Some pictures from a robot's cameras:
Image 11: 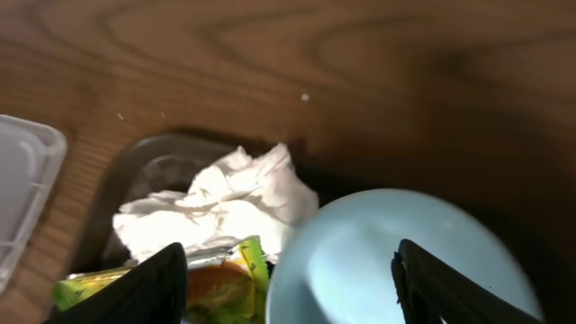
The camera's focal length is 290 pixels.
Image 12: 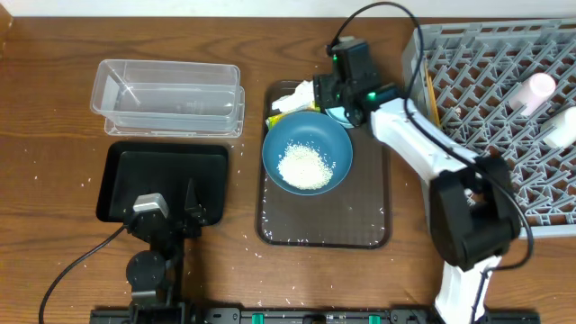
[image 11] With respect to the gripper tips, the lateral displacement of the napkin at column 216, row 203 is 41 millimetres to the left.
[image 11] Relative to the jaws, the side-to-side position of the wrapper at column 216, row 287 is 42 millimetres to the left.
